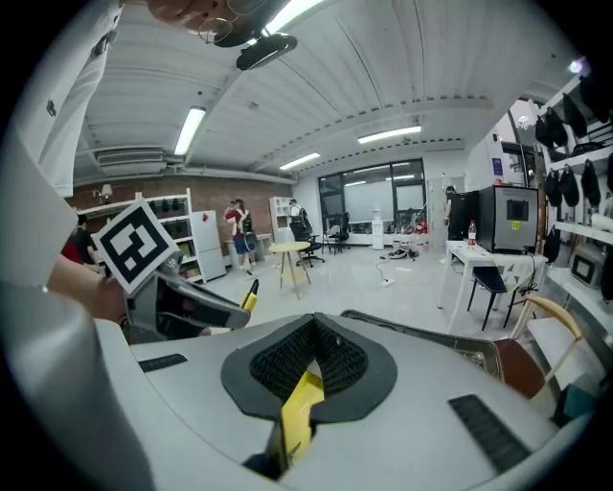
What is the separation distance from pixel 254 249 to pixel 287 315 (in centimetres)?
216.9

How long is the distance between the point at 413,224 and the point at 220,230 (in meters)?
5.367

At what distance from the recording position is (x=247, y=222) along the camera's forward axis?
10.672ft

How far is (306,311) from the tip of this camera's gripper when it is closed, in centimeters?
173.3

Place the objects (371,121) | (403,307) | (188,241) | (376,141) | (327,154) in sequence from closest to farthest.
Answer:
(403,307) → (371,121) → (188,241) → (376,141) → (327,154)

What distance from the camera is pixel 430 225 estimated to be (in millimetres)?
2984

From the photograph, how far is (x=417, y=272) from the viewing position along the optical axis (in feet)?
7.090

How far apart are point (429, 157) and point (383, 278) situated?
3.609 m

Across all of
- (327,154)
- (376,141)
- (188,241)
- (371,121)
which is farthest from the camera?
(327,154)

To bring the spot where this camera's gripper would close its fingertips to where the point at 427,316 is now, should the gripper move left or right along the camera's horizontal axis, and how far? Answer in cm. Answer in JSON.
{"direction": "right", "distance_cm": 120.2}

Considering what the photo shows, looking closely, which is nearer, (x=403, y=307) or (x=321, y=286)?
(x=403, y=307)

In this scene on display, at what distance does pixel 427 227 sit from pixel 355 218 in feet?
7.255

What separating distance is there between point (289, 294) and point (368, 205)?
370.4 cm

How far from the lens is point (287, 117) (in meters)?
2.053

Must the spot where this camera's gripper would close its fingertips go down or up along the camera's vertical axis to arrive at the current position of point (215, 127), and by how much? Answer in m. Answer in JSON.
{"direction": "up", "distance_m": 2.105}

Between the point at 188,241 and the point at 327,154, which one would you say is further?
the point at 327,154

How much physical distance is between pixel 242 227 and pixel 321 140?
2.569 metres

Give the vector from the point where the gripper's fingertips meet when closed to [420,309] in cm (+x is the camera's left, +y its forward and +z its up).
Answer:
(-121.6, 122.1, -66.9)

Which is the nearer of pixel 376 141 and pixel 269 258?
pixel 376 141

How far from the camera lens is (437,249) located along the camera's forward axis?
295.5 centimetres

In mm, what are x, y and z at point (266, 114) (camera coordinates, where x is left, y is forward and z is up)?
(773, 1882, 2177)

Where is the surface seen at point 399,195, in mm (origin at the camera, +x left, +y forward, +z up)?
(-2549, 3773, 1460)

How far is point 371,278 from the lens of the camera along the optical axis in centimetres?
228.7

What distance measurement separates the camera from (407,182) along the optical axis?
3.556 meters

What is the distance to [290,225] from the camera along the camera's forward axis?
3400 millimetres

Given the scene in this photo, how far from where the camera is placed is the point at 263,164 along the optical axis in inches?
140.45

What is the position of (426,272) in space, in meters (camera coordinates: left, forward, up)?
(-1.946, 2.093, -0.479)
